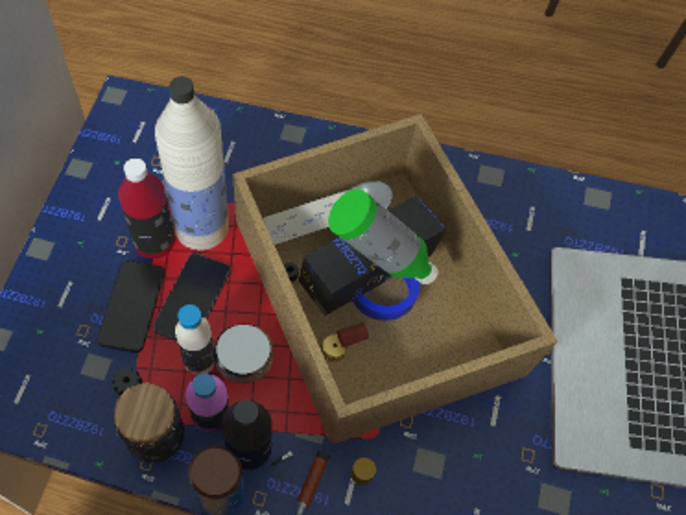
Would the phone at pixel column 196, row 288 be farther from the viewpoint than the bottle at pixel column 248, row 432?
Yep
Calculate the distance from the marker at pixel column 312, row 482 to the phone at pixel column 196, row 288. No need to be exact.
I get 35 cm.
the depth at the marker at pixel column 312, row 482? No need to be exact.
Close to 94 cm.
What is the direct line distance between the bottle at pixel column 248, row 432 and point column 426, row 325? No need to be exact.
Just about 36 cm.
what depth is point column 106, row 318 at
No need to be exact.
Its depth is about 104 cm.
From the camera, how far is point column 233, row 373? No need to be exact.
Roughly 99 cm from the viewpoint.
How far does point column 600, row 462 sit from point column 106, row 318? No need to be exact.
That's roughly 72 cm.
